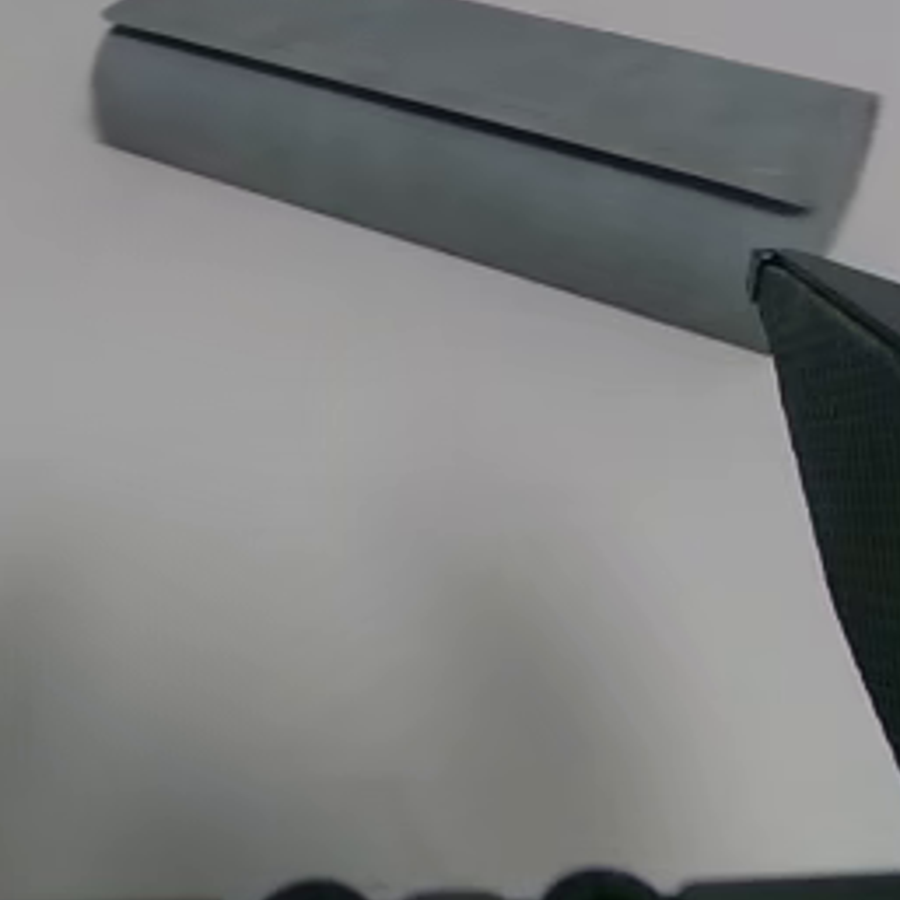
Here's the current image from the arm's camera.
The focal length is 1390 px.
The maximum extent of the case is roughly 14 cm.
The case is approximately 5 cm in width.
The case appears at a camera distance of 25 cm.
